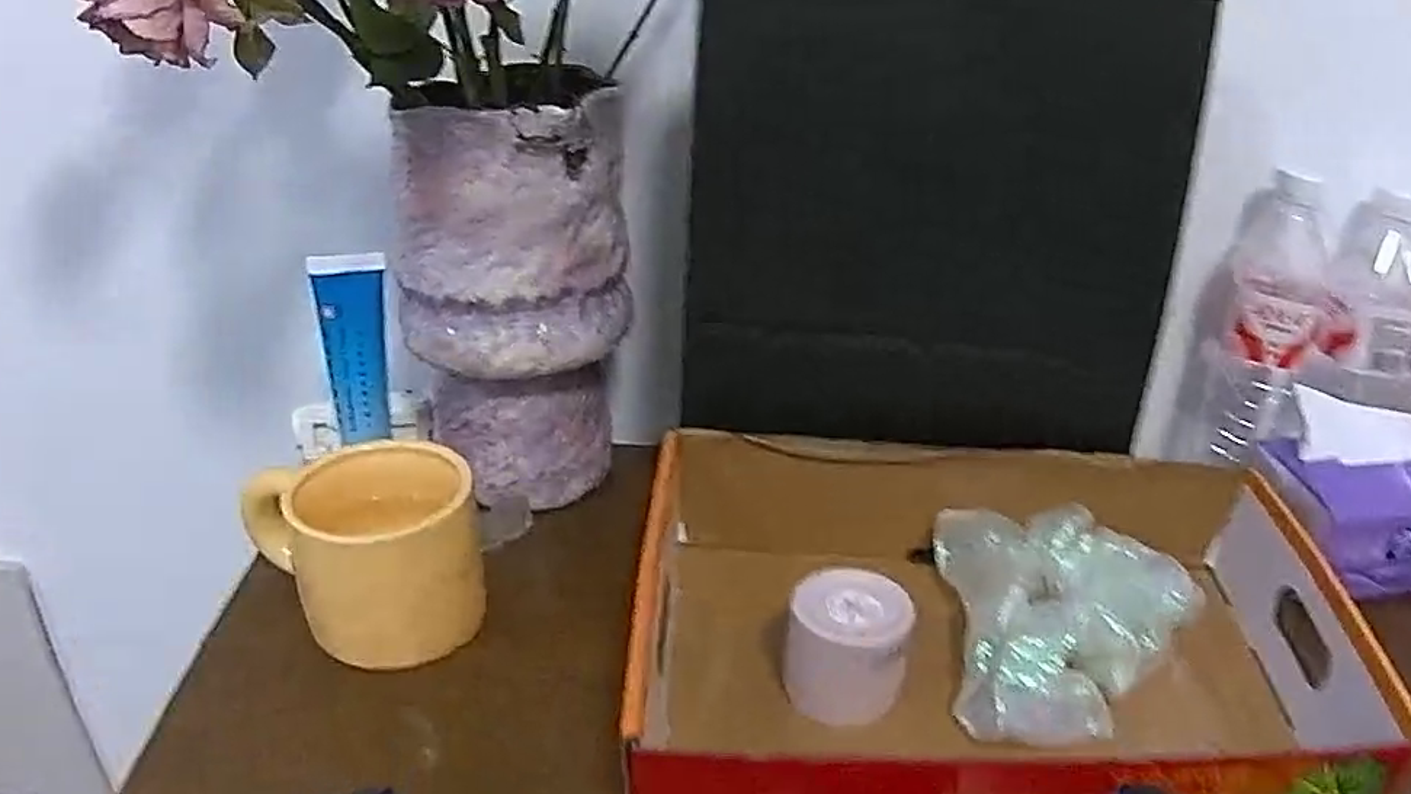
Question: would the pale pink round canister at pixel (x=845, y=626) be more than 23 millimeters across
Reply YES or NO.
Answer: YES.

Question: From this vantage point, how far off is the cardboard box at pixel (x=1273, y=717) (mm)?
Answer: 502 millimeters.

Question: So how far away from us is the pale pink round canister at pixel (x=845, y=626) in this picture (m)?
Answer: 0.473 meters.

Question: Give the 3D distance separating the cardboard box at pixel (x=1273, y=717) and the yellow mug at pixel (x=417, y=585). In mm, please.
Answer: 425 millimeters.

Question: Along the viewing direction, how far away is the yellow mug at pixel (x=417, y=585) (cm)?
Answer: 48.8 centimeters.

